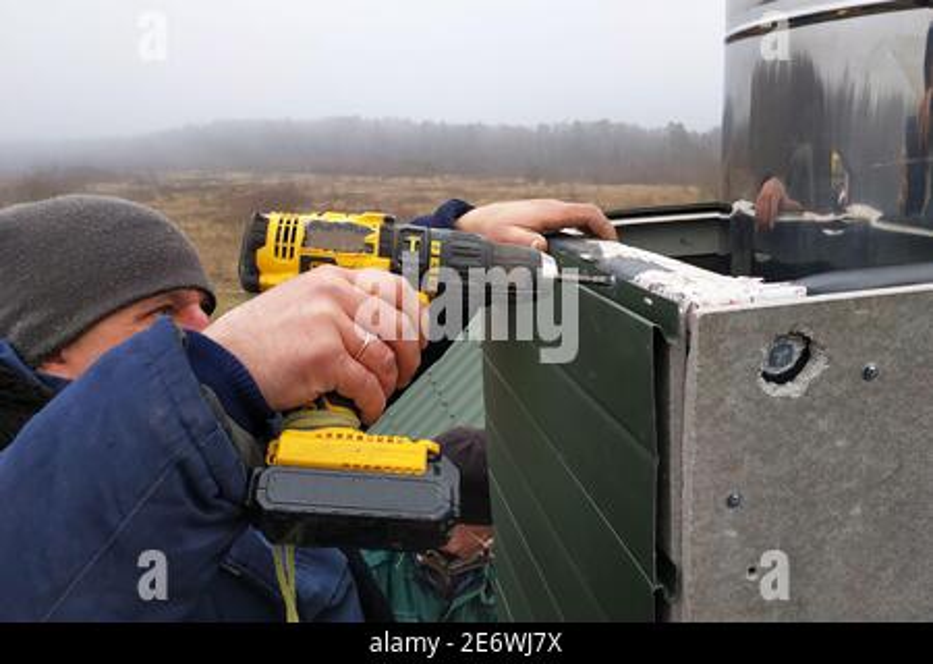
**Width across the yellow cordless drill, please. Answer in meters.**
0.200

**Need the drill battery pack's length. Answer in meters.**
0.120

**How far off is the yellow cordless drill seen at x=328, y=432 from the drill battery pack seen at x=357, y=507? Answer in meters.**
0.060

**Along the viewing direction, how far away is the drill battery pack? Answer in meters.**
0.690

